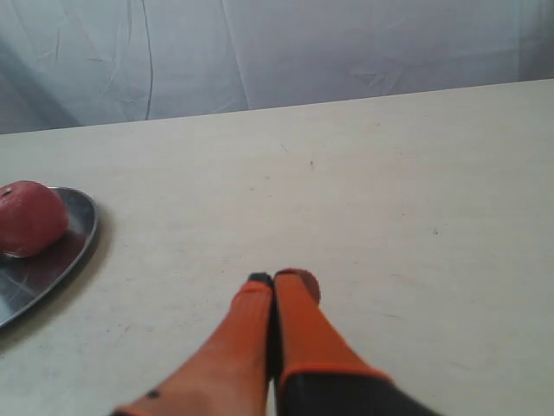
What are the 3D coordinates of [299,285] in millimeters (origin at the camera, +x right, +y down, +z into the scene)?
(6, 24, 107)

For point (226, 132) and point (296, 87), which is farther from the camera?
point (296, 87)

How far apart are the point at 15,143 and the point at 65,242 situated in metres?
0.400

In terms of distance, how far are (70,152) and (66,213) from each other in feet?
0.790

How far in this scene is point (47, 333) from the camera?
1.218ft

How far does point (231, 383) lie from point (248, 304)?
0.095 ft

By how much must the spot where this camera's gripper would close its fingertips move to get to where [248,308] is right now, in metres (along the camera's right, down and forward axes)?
(-0.005, -0.006, -0.027)

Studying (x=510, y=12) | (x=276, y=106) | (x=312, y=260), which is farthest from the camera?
(x=276, y=106)

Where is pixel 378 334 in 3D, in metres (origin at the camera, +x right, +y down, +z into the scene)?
(0.075, 0.105, 0.311)

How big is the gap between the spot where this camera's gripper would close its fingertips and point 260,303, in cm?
2.5

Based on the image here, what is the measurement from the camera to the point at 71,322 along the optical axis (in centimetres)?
37.7

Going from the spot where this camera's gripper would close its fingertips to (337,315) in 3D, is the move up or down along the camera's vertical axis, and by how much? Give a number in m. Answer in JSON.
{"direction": "down", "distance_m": 0.065}

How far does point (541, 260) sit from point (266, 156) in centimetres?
33.0

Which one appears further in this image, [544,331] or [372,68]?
[372,68]

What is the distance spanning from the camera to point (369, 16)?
27.32 inches

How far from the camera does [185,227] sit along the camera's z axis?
1.515 feet

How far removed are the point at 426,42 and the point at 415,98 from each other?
0.142m

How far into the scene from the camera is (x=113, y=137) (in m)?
0.710

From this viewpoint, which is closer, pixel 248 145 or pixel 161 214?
pixel 161 214

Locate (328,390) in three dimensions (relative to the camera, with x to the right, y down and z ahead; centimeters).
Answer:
(0.8, 3.1, 6.6)

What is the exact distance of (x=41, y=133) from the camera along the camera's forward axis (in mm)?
787

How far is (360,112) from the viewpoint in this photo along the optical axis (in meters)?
0.618

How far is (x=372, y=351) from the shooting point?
11.84 inches

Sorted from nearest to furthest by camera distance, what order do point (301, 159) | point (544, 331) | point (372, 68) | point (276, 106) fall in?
point (544, 331) → point (301, 159) → point (372, 68) → point (276, 106)

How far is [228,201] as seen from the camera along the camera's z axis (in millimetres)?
489

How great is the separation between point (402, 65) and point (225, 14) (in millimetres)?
316

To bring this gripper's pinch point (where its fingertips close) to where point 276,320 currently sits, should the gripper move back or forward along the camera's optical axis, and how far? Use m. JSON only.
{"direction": "back", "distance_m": 0.018}
